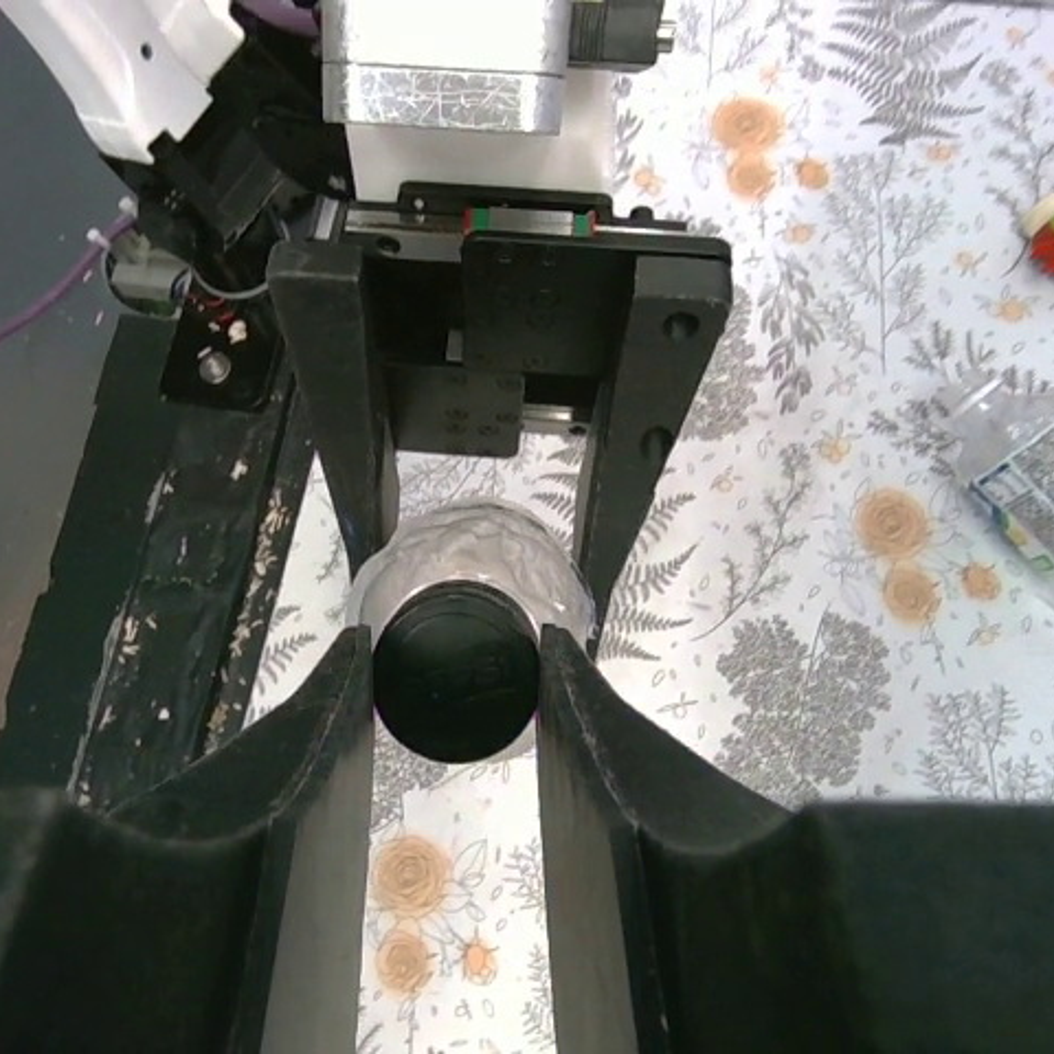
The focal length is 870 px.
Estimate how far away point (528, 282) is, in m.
0.20
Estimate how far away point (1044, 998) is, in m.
0.03
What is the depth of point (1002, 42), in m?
0.56
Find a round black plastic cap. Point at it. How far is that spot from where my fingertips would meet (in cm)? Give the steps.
Where the fingertips would meet: at (462, 647), depth ≈ 14.9 cm
Round black plastic cap: at (457, 653), depth ≈ 15.0 cm
Ahead = object depth − fingertip depth = 15.0 − 14.9 = 0.1 cm
Right of the fingertips ≈ -0.1 cm
Down from the fingertips ≈ 0.1 cm
Distance = √(ahead² + right² + down²) = √(0.1² + (-0.1)² + 0.1²) = 0.2 cm
